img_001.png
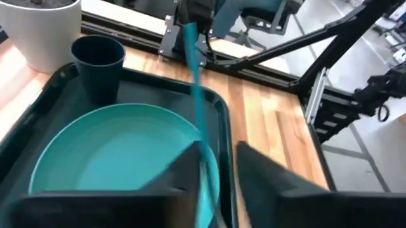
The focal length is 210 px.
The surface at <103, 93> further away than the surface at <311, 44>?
No
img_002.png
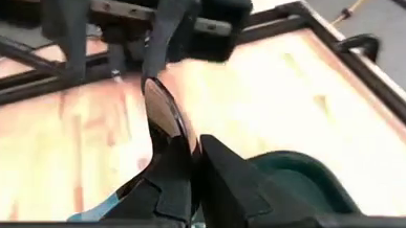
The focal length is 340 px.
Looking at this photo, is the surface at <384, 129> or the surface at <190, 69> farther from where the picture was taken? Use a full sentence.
Looking at the surface at <384, 129> and the surface at <190, 69>, the one further back is the surface at <190, 69>.
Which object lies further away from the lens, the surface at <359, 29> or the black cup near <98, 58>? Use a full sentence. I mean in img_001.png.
Depth comparison of the surface at <359, 29> and the black cup near <98, 58>: the farther is the surface at <359, 29>.
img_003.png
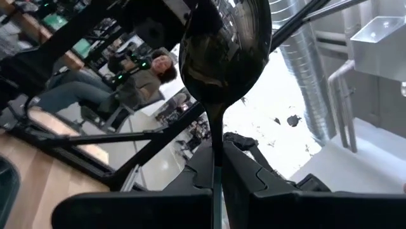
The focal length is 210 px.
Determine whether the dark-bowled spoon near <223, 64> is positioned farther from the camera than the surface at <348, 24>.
No
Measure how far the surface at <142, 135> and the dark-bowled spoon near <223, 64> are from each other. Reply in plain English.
Straight-line distance, the surface at <142, 135> to the dark-bowled spoon near <223, 64>: 54.1 centimeters.
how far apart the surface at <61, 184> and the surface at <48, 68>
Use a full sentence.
The surface at <61, 184> and the surface at <48, 68> sit about 26.8 centimeters from each other.
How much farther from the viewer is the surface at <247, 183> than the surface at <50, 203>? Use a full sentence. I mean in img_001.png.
The distance from the camera to the surface at <247, 183> minus the distance to the surface at <50, 203> comes out to 5.2 centimeters.
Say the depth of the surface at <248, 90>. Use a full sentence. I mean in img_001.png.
The distance between the lens and the surface at <248, 90> is 55.7 centimeters.
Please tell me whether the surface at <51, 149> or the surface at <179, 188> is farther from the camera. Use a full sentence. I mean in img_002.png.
Depth comparison of the surface at <51, 149> and the surface at <179, 188>: the farther is the surface at <51, 149>.
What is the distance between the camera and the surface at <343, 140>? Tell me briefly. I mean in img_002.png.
The surface at <343, 140> sits 54.2 centimeters from the camera.
